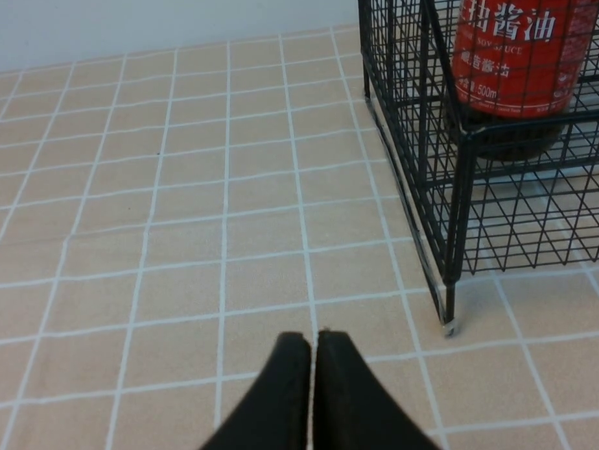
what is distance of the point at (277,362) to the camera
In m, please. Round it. About 0.10 metres.
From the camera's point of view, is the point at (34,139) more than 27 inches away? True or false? false
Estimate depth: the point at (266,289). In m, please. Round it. Around 0.33 metres.
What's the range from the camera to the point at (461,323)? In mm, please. The camera is 295 millimetres from the point at (461,323).
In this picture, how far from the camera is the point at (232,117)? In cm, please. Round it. About 46 centimetres.
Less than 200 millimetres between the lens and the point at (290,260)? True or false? false
